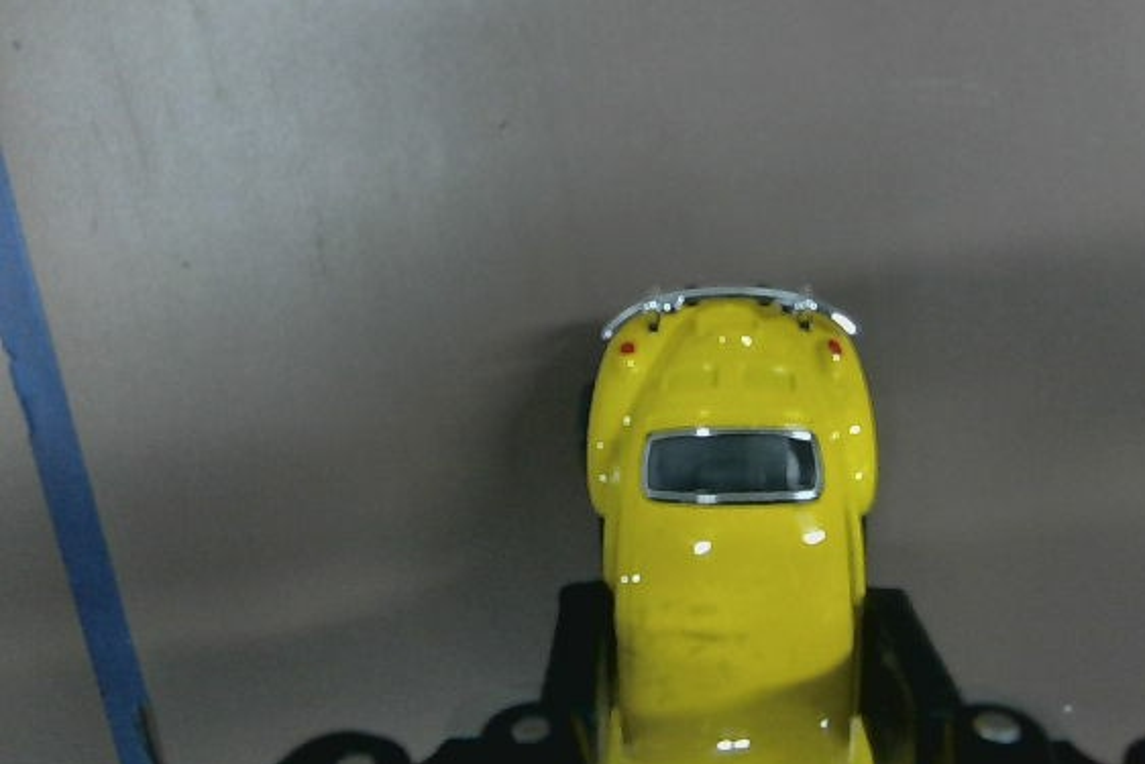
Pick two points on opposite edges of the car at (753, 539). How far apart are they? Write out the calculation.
Real size ≈ 3.8 cm
Opposite edges: (604, 539), (862, 539)
Apparent size = 862 - 604 = 258 px
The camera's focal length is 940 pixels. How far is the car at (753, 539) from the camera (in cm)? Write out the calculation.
Distance = focal length × real size / apparent size = 940 × 3.8 / 258 = 13.8 cm
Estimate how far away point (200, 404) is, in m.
0.19
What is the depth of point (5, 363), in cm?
18.8
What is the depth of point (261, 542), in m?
0.19
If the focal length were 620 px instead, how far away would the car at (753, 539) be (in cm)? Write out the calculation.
Distance = focal length × real size / apparent size = 620 × 3.8 / 258 = 9.1 cm
